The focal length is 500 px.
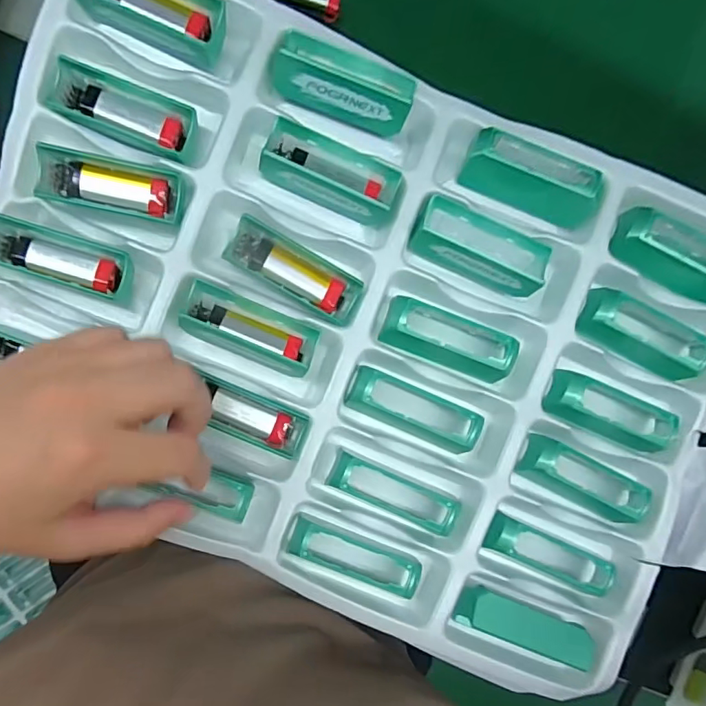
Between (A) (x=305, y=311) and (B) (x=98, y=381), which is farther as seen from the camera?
(A) (x=305, y=311)

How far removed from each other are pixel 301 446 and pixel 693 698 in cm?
43.4

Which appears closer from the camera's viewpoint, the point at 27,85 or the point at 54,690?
the point at 54,690

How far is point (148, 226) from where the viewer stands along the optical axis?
11.57 inches

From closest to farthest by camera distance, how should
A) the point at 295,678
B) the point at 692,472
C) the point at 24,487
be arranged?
the point at 24,487
the point at 295,678
the point at 692,472

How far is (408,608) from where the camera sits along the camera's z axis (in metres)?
0.299

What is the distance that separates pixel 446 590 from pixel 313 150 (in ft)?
0.886

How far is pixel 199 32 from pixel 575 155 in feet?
0.742

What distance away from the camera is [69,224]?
286 millimetres

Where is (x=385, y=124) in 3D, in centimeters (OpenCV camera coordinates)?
(1.4, -12.5, 32.1)

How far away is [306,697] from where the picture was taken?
0.805 feet

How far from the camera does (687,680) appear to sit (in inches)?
17.52

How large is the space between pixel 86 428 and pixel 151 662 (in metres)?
0.139

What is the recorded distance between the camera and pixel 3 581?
77.9 cm

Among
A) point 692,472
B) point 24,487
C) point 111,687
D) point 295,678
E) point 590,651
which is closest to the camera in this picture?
point 24,487

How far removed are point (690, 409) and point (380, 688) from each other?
25.9cm

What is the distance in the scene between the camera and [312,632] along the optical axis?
320 millimetres

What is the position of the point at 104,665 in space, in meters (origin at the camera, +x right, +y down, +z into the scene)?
(-0.122, 0.154, 0.210)

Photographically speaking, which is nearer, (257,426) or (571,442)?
(257,426)

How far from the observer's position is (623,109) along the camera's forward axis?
0.536 meters

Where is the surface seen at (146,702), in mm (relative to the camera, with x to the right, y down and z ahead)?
(-96, 163, 199)

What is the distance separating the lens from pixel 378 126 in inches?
12.69

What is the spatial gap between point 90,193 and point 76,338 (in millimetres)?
104
